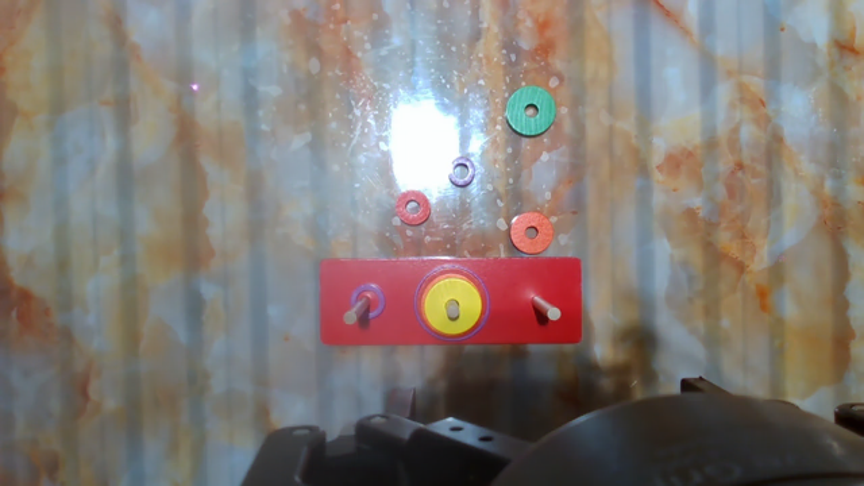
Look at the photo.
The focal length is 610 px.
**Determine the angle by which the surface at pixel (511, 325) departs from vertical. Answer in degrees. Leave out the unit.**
87

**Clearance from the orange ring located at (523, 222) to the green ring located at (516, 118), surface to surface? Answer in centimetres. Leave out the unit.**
5.2

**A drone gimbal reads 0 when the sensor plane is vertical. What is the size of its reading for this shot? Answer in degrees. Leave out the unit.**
88

